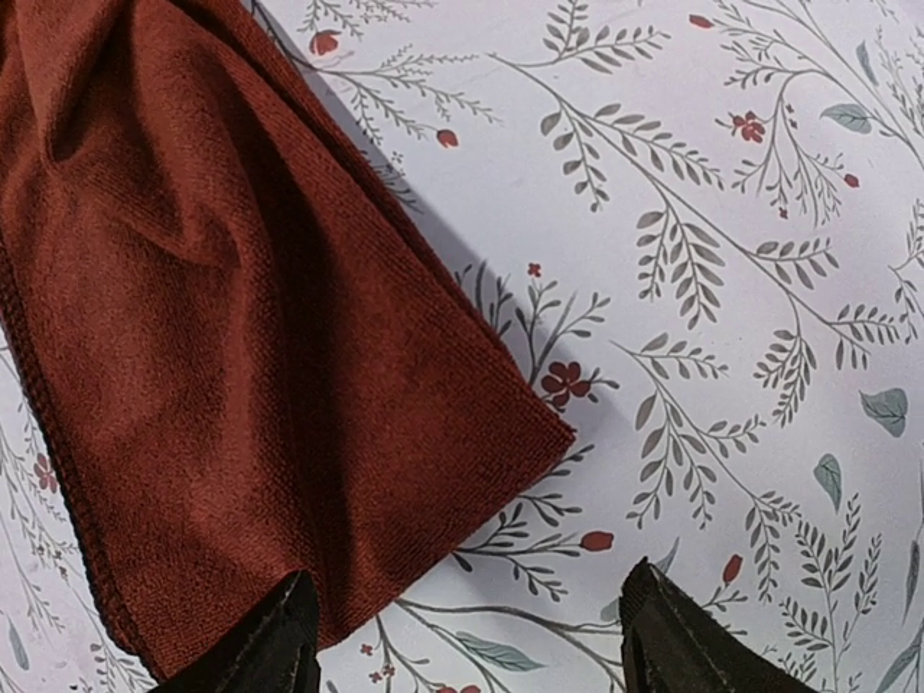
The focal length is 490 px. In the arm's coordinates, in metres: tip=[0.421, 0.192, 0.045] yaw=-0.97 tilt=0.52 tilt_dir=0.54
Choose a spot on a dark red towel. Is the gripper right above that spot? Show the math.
Dark red towel: at (270, 393)
Spot straight below the gripper: (466, 540)
Error right in the image ≈ -0.045 m
Error up in the image ≈ 0.042 m
Image right, in the arm's axes = (cos(yaw), sin(yaw)) = (cos(-0.97), sin(-0.97)) = (0.565, -0.825)
Image up, in the arm's axes = (-sin(yaw), cos(yaw)) = (0.825, 0.565)
Move = error right × image right + error up × image up = -0.045 × (0.565, -0.825) + 0.042 × (0.825, 0.565) = (0.009, 0.061) m
Goal = tip + move = (0.421, 0.192) + (0.009, 0.061) = (0.430, 0.253) m
Length of the move = √(0.009² + 0.061²) = 0.062 m
Lined up (within 0.02 m)? 0.062 ≥ 0.02, so no
